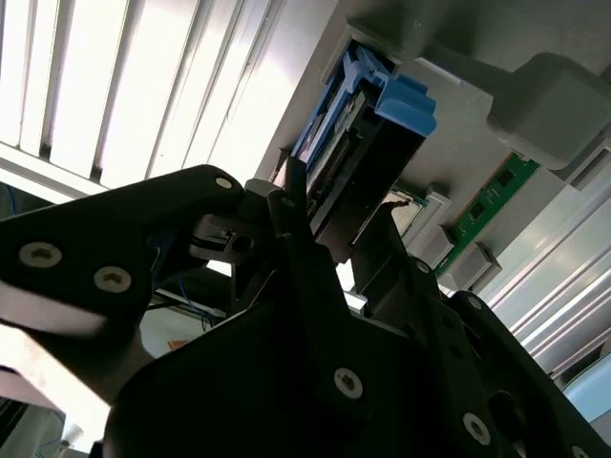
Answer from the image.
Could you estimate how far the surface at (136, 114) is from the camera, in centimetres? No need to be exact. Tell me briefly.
The depth at the surface at (136, 114) is 27 cm.
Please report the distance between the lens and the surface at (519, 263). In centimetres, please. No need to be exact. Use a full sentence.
The camera is separated from the surface at (519, 263) by 32 cm.
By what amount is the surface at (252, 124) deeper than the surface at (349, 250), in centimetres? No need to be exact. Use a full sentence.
Depth-wise, the surface at (252, 124) exceeds the surface at (349, 250) by 14 cm.
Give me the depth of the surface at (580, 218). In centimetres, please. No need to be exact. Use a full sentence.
Measured from the camera, the surface at (580, 218) is 29 cm away.
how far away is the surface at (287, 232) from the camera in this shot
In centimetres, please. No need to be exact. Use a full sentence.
By my estimate, the surface at (287, 232) is 10 cm from the camera.
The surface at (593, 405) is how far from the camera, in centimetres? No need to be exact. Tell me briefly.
The surface at (593, 405) sits 35 cm from the camera.
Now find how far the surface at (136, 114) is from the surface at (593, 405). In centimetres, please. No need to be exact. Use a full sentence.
The surface at (593, 405) and the surface at (136, 114) are 47 cm apart.
